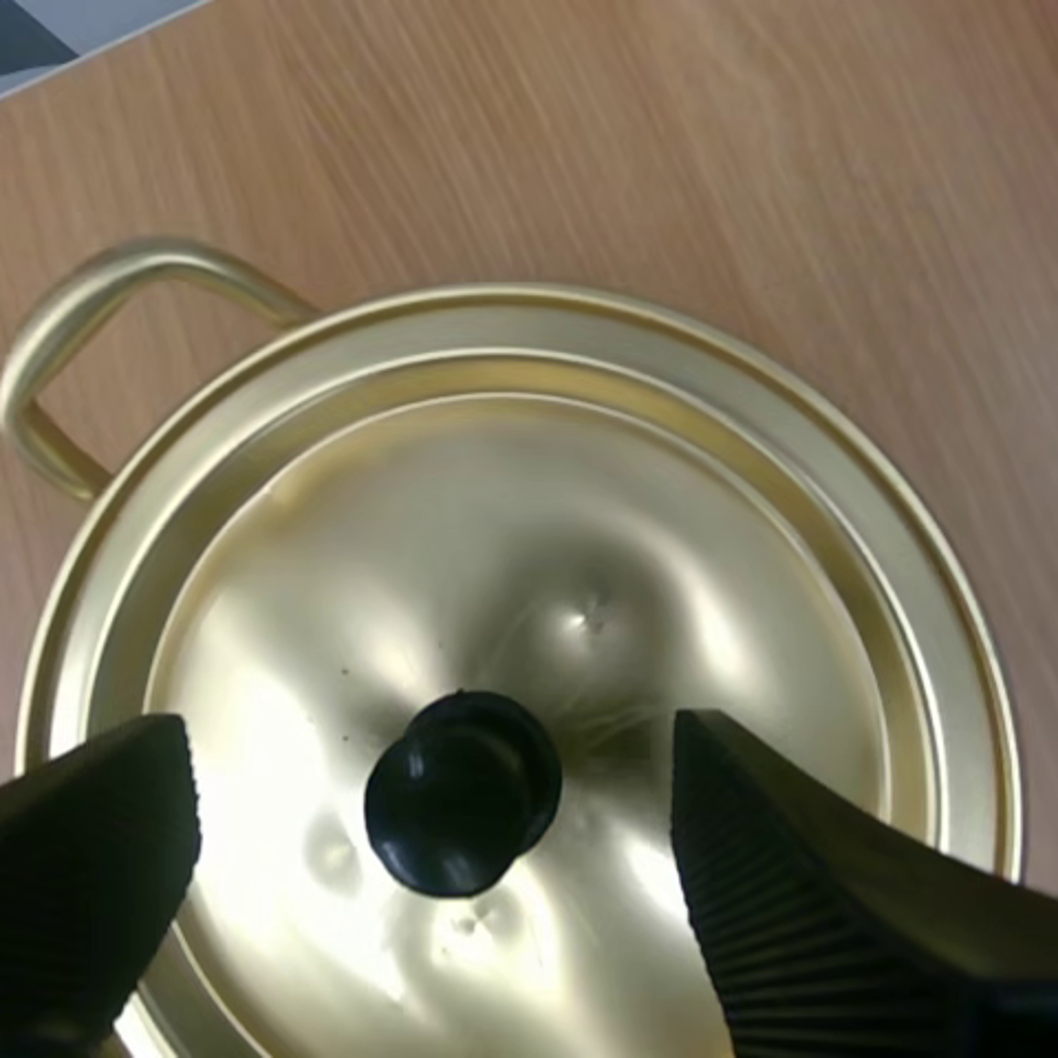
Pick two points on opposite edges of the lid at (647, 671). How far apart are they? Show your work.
Actual size: about 17.0 cm
Endpoints: (31, 671), (999, 671)
Apparent size = 999 - 31 = 968 px
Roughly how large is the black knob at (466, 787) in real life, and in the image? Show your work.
Actual size: about 3.3 cm
Endpoints: (387, 867), (535, 719)
Apparent size = sqrt((535 - 387)^2 + (867 - 719)^2) = 209 px
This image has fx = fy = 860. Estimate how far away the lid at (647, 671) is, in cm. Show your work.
Depth = focal length * actual size / apparent size = 860 * 17.0 / 968 = 15.1 cm
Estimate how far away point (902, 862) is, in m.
0.07
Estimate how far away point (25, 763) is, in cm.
16.0
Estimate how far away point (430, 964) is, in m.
0.15
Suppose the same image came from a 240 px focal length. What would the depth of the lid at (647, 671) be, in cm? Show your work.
Depth = focal length * actual size / apparent size = 240 * 17.0 / 968 = 4.2 cm
